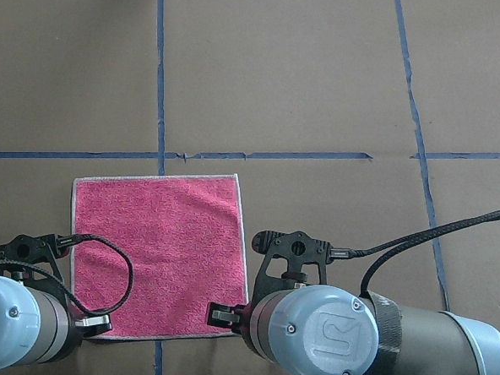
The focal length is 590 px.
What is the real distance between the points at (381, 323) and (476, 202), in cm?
49.9
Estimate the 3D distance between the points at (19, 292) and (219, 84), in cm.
56.7
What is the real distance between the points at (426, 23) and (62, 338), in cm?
79.9
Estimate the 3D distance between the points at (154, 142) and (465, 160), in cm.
47.5
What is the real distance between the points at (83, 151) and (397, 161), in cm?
47.7
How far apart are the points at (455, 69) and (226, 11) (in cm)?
38.5
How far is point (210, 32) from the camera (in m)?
0.980
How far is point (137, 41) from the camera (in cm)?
97.4
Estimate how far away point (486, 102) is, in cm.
93.5
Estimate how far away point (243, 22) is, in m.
0.983
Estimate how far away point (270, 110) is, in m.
0.929
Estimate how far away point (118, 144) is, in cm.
90.2
